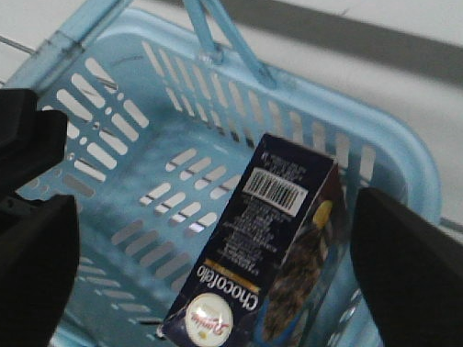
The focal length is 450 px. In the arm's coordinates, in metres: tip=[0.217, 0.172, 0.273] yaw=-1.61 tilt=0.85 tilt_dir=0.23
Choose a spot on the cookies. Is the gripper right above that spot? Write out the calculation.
Cookies: at (274, 229)
Spot straight below the gripper: (275, 273)
Offset right in the image ≈ 0.001 m
Offset up in the image ≈ 0.020 m
Image right, in the arm's axes = (cos(yaw), sin(yaw)) = (cos(-1.61), sin(-1.61)) = (-0.039, -0.999)
Image up, in the arm's axes = (-sin(yaw), cos(yaw)) = (0.999, -0.039)
Move = offset right · image right + offset up · image up = 0.001 · (-0.039, -0.999) + 0.020 · (0.999, -0.039) = (0.020, -0.002) m
Goal = tip + move = (0.217, 0.172) + (0.020, -0.002) = (0.237, 0.170) m
Length of the move = √(0.020² + (-0.002)²) = 0.02010 m
Lined up (within 0.02 m)? 0.02010 ≥ 0.02, so no
